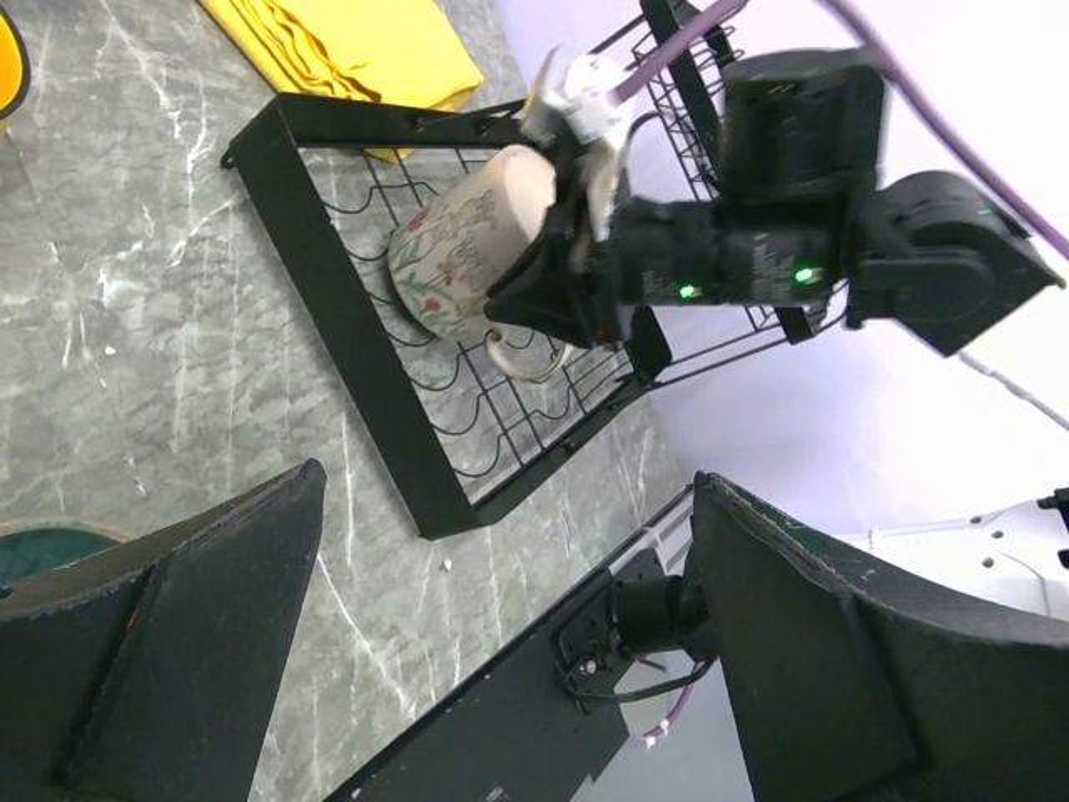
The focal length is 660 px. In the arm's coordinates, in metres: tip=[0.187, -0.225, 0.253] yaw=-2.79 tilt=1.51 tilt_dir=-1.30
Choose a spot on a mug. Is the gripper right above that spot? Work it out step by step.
Mug: at (473, 233)
Spot straight below the gripper: (82, 638)
Gap right in the image ≈ 0.098 m
Gap up in the image ≈ 0.256 m
Image right, in the arm's axes = (cos(yaw), sin(yaw)) = (cos(-2.79), sin(-2.79)) = (-0.939, -0.344)
Image up, in the arm's axes = (-sin(yaw), cos(yaw)) = (0.344, -0.939)
Move = gap right × image right + gap up × image up = 0.098 × (-0.939, -0.344) + 0.256 × (0.344, -0.939) = (-0.004, -0.274) m
Target = tip + move = (0.187, -0.225) + (-0.004, -0.274) = (0.183, -0.499) m
Distance to move = √((-0.004)² + (-0.274)²) = 0.274 m
Lined up (within 0.02 m)? 0.274 ≥ 0.02, so no
